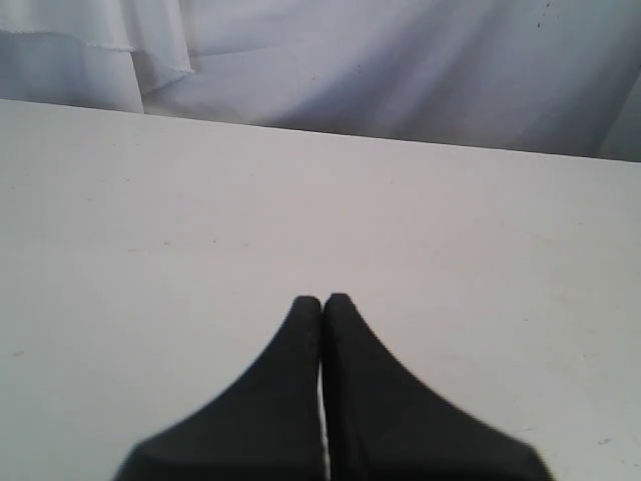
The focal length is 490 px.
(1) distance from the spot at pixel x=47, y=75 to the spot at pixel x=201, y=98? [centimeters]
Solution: 24.0
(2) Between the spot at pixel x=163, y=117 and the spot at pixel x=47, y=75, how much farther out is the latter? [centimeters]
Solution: 10.5
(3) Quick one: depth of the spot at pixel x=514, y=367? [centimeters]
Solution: 35.6
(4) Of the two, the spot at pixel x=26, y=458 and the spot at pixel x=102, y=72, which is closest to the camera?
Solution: spot at pixel x=26, y=458
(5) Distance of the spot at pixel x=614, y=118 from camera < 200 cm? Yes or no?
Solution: Yes
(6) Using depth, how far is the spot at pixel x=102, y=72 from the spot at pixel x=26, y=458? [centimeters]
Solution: 64.8
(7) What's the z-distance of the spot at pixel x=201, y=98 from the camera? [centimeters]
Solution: 85.5
